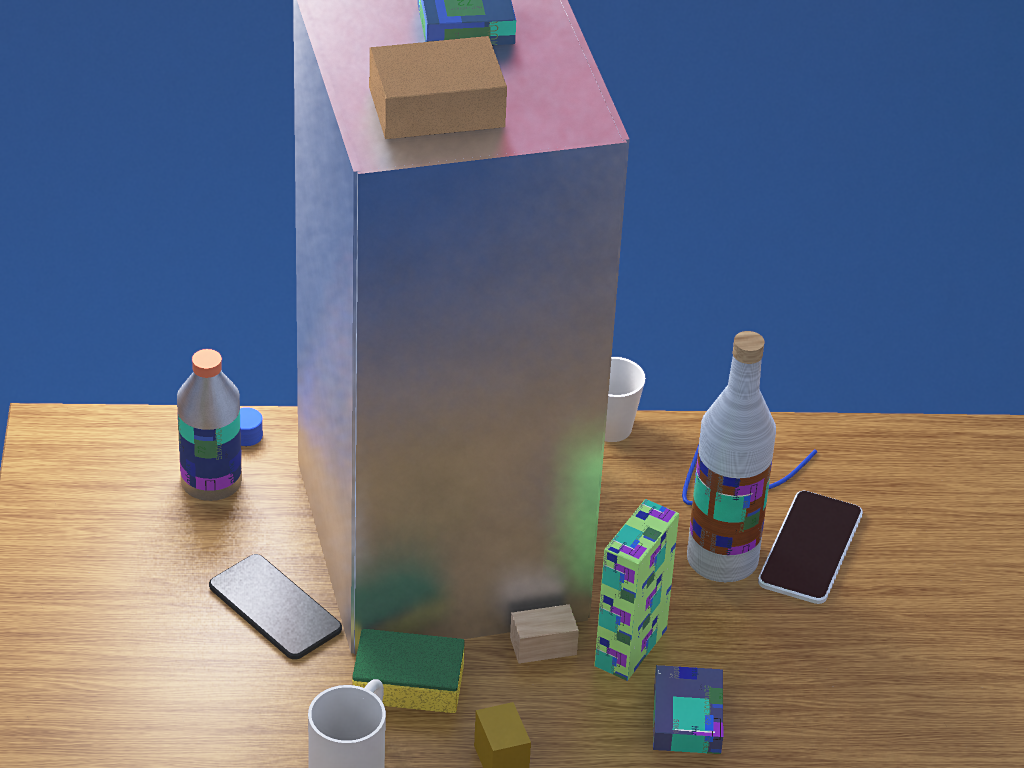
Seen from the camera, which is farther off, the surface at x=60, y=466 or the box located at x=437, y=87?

the surface at x=60, y=466

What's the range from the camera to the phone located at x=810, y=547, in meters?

roughly 3.16 metres

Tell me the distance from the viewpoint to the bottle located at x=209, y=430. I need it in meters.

roughly 3.12 metres

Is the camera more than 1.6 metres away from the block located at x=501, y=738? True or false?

true

